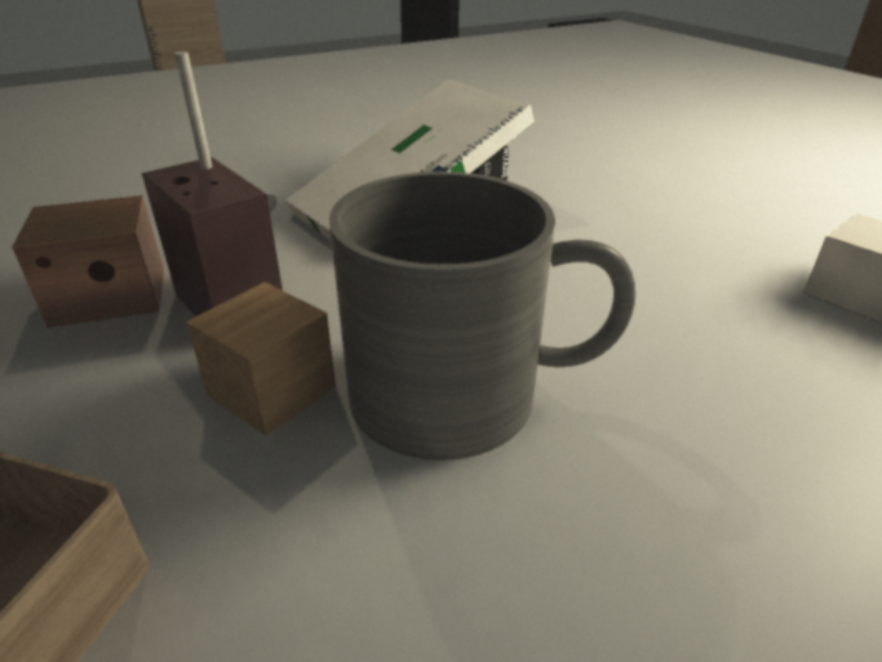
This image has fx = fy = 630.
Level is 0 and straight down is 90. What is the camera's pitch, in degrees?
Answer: 36 deg.
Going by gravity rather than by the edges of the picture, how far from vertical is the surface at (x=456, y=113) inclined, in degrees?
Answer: 68 deg.
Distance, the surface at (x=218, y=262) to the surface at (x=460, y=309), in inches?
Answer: 6.1 inches.
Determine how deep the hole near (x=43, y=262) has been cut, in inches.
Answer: 0.2 inches.
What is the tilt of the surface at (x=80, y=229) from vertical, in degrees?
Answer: 90 deg.
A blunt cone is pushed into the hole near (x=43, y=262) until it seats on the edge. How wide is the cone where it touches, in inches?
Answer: 0.3 inches.
